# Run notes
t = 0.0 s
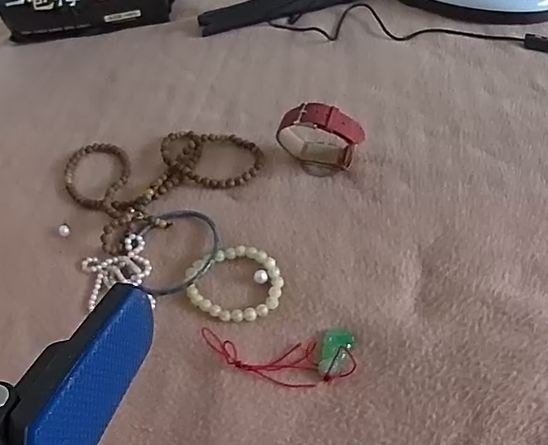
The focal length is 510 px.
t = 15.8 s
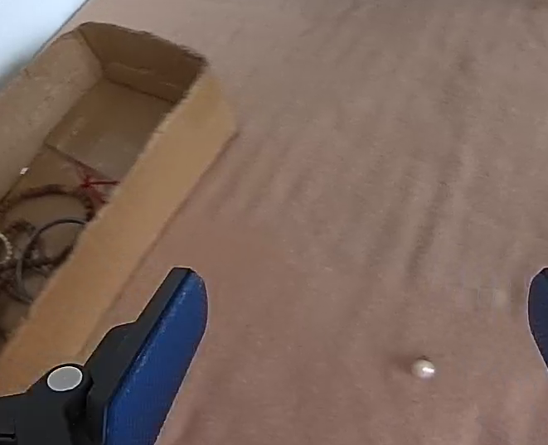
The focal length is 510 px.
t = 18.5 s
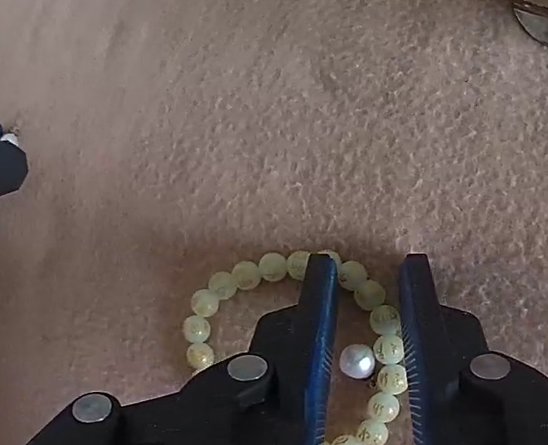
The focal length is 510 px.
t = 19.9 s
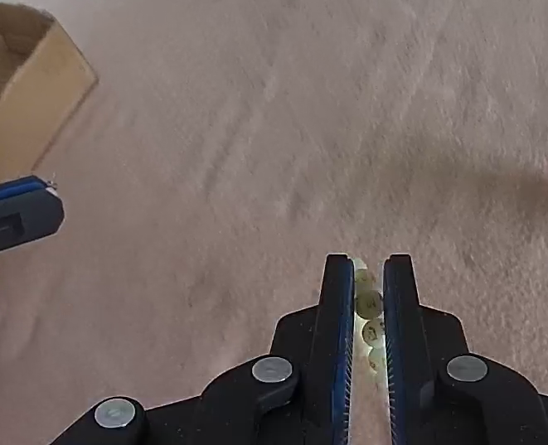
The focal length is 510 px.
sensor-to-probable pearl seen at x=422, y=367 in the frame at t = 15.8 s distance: 23 centimetres.
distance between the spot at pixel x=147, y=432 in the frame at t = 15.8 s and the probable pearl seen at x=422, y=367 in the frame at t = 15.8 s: 17 centimetres.
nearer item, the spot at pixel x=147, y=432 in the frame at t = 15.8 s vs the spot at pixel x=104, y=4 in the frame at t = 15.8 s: The spot at pixel x=147, y=432 in the frame at t = 15.8 s.
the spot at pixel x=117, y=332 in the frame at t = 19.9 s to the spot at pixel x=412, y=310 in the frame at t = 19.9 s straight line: 21 centimetres.
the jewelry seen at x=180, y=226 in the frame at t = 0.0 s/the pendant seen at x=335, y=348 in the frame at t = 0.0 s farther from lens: The jewelry.
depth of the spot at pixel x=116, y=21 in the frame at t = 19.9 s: 41 centimetres.
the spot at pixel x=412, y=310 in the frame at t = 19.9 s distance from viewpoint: 9 centimetres.
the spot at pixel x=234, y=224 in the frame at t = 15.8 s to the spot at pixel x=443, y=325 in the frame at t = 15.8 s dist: 14 centimetres.
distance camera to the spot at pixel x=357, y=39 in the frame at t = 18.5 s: 14 centimetres.
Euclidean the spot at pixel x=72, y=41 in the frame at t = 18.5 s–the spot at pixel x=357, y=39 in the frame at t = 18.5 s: 12 centimetres.
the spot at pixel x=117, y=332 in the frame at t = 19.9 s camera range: 27 centimetres.
